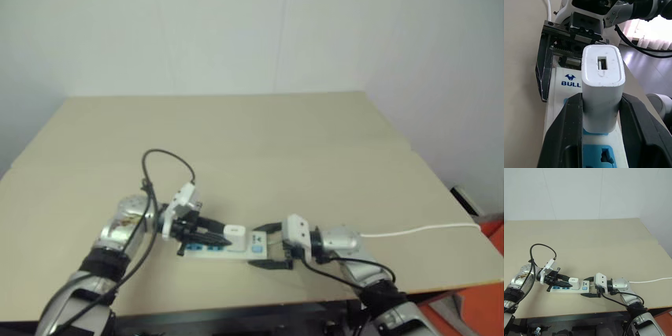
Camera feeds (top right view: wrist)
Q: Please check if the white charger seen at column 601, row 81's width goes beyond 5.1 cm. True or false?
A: False.
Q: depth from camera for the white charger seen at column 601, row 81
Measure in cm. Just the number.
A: 8.4
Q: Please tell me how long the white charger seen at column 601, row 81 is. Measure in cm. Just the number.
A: 5.8
